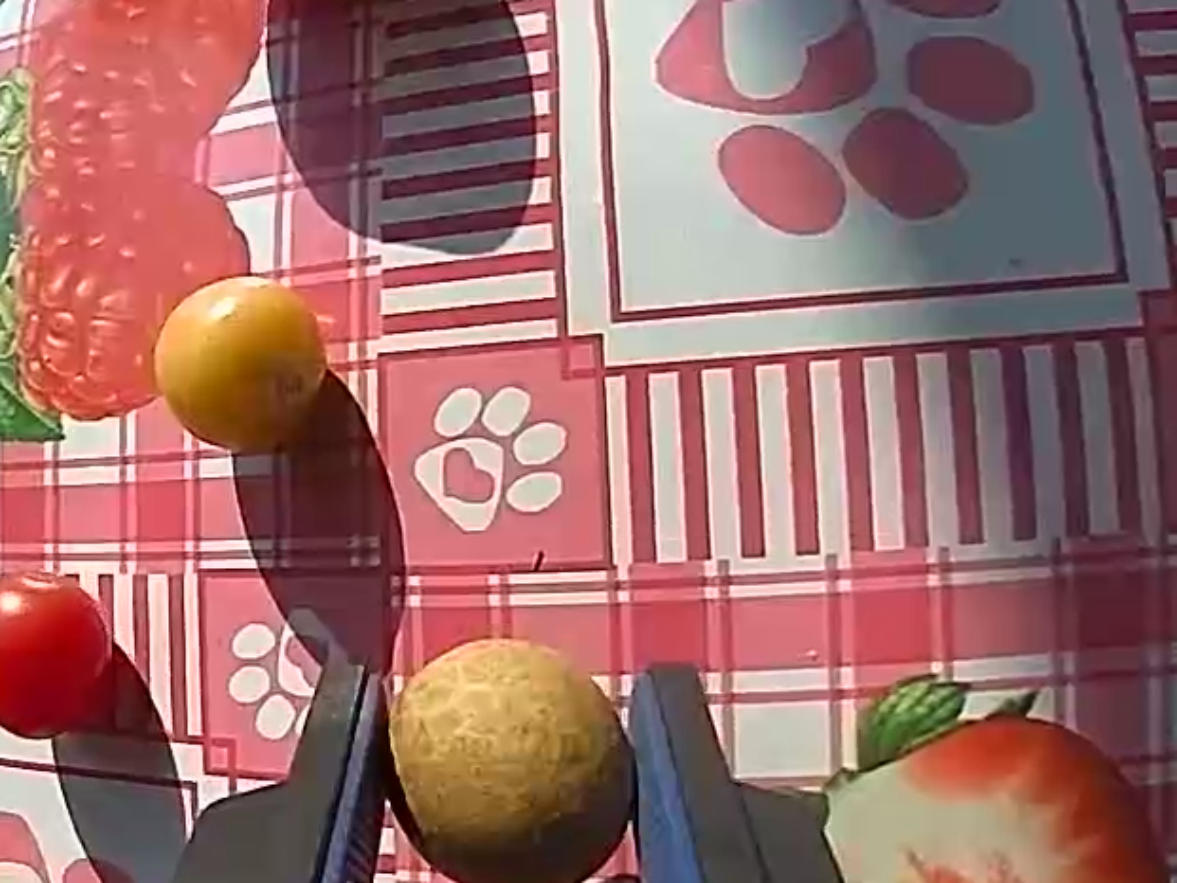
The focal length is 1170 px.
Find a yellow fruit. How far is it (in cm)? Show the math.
Location: (239, 359)
Endpoints: (241, 277), (241, 451)
Span in pixels = 451 - 277 = 174 px
Real span ≈ 2.2 cm
Distance from the camera = focal length * real span / span in pixels = 1170 * 2.2 / 174 = 14.8 cm
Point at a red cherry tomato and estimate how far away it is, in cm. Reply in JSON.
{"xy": [38, 650], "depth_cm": 15.4}
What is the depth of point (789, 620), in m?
0.136
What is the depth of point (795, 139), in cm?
14.3
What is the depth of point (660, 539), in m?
0.142
